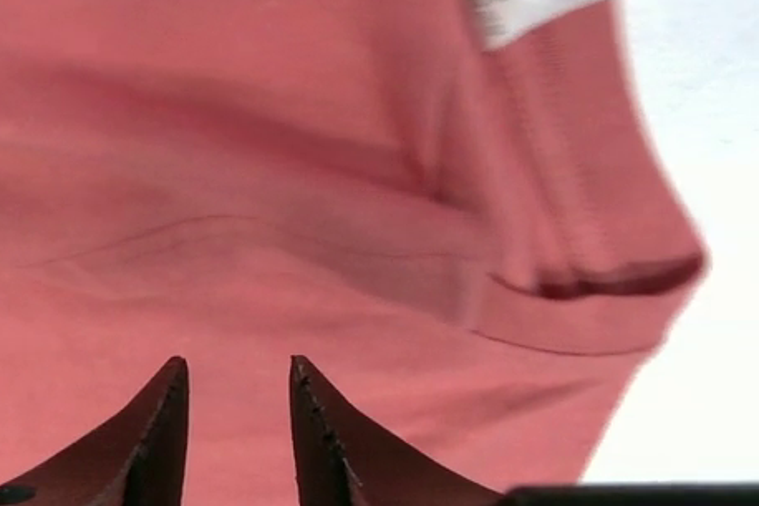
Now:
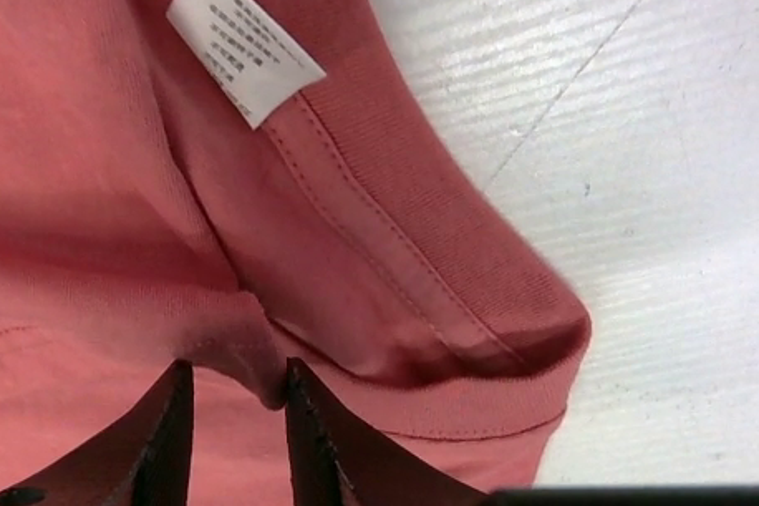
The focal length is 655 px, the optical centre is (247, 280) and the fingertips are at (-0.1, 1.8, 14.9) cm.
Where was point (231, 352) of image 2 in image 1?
[410, 264]
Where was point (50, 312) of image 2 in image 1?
[255, 203]
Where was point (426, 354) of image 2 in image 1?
[563, 276]
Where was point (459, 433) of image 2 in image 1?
[581, 348]
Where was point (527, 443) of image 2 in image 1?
[631, 364]
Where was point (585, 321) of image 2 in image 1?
[702, 257]
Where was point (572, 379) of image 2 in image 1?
[674, 310]
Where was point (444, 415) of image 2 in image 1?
[575, 331]
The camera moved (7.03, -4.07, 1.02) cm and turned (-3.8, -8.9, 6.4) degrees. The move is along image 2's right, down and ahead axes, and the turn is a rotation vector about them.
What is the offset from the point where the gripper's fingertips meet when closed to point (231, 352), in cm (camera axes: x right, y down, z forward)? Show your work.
Same point in image 1: (410, 264)
Lens distortion: small
With the camera's turn undone = (410, 264) rotated by (3.8, 8.9, -6.4) degrees = (519, 193)
Parallax in x = 519 − 231 = 288 px
Pixels from centre = 519 − 247 = 272 px
Depth = (focal length × move right − pixels from centre × move ahead) / parallax = (655 × 7.03 − 272 × 1.02) / 288 = (4604.65 − 277.44) / 288 = 4327.21 / 288 = 15.0 cm
Right of the camera = (x − centre x) × depth / focal length = (231 − 247) × 15.0 / 655 = -0.4 cm
Down from the camera = (y − centre y) × depth / focal length = (352 − 280) × 15.0 / 655 = 1.6 cm
Offset = (right, down, depth) − fingertips = (-0.4, 1.6, 15.0) − (-0.1, 1.8, 14.9) = (-0.3, -0.2, 0.1) cm
Between the fingers? yes
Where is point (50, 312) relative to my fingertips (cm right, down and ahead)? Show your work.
Same point in image 1: (255, 203)
Lens distortion: small
With the camera's turn undone = (255, 203) rotated by (3.8, 8.9, -6.4) degrees = (347, 151)
Parallax in x = 347 − 50 = 297 px
Pixels from centre = 347 − 247 = 100 px
Depth = (focal length × move right − pixels from centre × move ahead) / parallax = (655 × 7.03 − 100 × 1.02) / 297 = (4604.65 − 102) / 297 = 4502.65 / 297 = 15.2 cm
Right of the camera = (x − centre x) × depth / focal length = (50 − 247) × 15.2 / 655 = -4.6 cm
Down from the camera = (y − centre y) × depth / focal length = (312 − 280) × 15.2 / 655 = 0.7 cm
Offset = (right, down, depth) − fingertips = (-4.6, 0.7, 15.2) − (-0.1, 1.8, 14.9) = (-4.5, -1.1, 0.3) cm
Between the fingers? maybe
